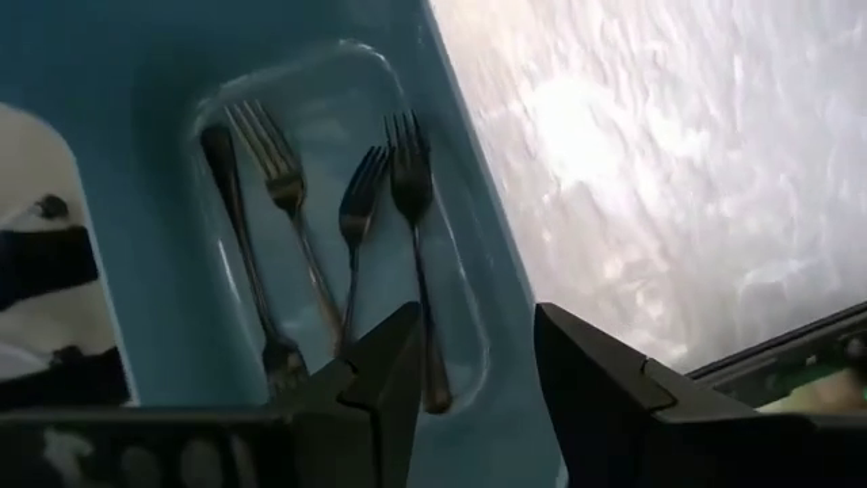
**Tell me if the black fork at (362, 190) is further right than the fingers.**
No.

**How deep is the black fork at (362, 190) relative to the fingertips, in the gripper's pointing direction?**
16.4 centimetres.

